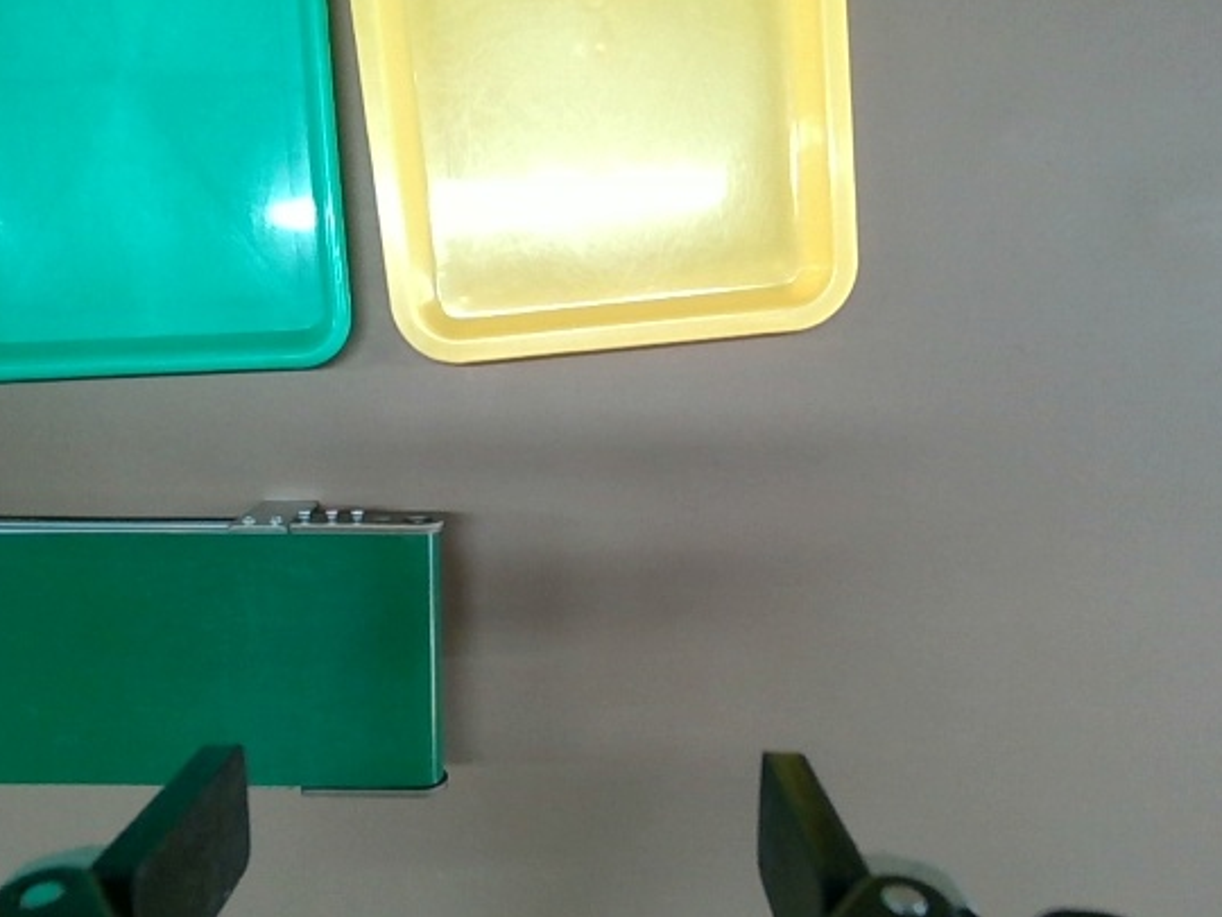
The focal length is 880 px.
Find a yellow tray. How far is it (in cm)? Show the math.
Pixel: (598, 123)
Opposite edges: (369, 137), (852, 114)
Size in the image = √((852 − 369)² + (137 − 114)²) = 484 px
Physical size ≈ 27.5 cm
Depth = focal length × physical size ÷ size in the image = 880 × 27.5 ÷ 484 = 50.0 cm
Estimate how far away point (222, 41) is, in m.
0.49
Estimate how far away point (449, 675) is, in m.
0.56
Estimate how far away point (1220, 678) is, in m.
0.56
